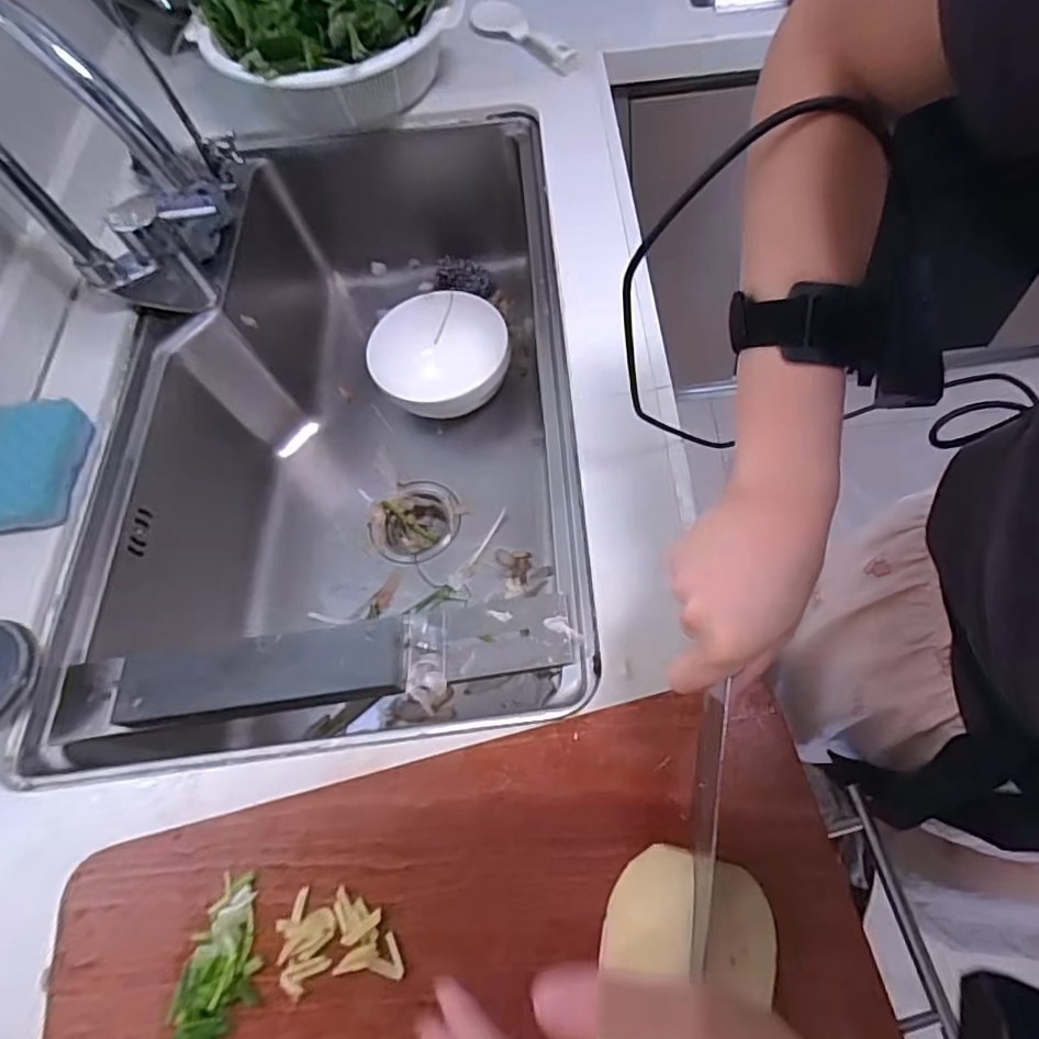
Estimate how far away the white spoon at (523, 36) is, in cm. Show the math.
Opposite edges: (471, 8), (577, 58)
True size across the line of sight: about 15.3 cm
Size in pixels = sqrt((577 - 471)^2 + (58 - 8)^2) = 117 px
Focal length: about 630 px
Depth = focal length * true size / size in pixels = 630 * 15.3 / 117 = 82.4 cm
